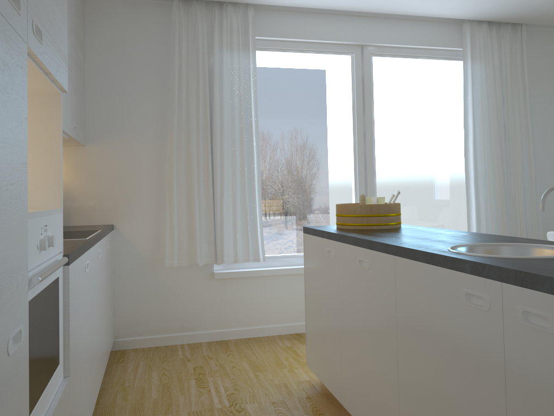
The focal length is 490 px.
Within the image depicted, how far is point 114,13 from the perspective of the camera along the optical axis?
12.2 feet

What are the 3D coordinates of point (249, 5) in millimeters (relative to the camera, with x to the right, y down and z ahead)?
(-225, -1661, 3927)

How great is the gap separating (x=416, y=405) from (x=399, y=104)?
317 cm

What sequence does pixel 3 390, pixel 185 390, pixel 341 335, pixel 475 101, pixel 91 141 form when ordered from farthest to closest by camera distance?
1. pixel 475 101
2. pixel 91 141
3. pixel 185 390
4. pixel 341 335
5. pixel 3 390

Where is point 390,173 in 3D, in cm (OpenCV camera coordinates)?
(102, -31, 442)

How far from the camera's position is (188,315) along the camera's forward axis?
3925 millimetres

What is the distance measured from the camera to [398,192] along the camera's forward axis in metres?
3.03

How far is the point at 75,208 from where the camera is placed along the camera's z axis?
3.70m

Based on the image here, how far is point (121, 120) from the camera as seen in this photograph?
376cm

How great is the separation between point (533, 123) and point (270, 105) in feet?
8.48

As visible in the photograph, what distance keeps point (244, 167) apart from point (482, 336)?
107 inches

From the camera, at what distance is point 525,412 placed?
1257 mm

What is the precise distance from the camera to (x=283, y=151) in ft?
13.7

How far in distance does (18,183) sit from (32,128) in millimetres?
713

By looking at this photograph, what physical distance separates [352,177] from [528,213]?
1.72m

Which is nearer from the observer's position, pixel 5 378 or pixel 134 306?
pixel 5 378

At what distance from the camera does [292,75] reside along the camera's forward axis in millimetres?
4179

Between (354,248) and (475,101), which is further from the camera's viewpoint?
(475,101)

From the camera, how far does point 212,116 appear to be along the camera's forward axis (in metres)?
3.90

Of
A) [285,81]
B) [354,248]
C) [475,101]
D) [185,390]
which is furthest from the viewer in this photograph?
[475,101]

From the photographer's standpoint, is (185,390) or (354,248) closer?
(354,248)

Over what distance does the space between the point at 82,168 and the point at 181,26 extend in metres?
1.35

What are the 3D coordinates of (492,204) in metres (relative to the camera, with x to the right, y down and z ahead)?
(1.95, -0.03, 4.44)
